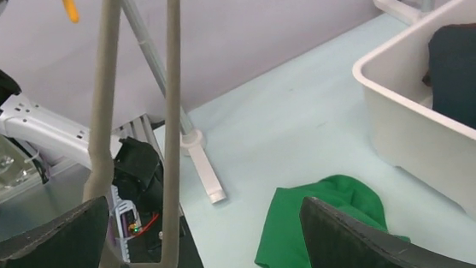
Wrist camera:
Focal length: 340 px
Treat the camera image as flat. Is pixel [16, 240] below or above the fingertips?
Below
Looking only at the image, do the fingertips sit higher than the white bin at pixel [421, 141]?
No
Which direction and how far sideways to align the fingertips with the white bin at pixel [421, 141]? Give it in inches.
Right: 10.9 in
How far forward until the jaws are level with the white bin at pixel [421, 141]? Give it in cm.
Roughly 20.8 cm
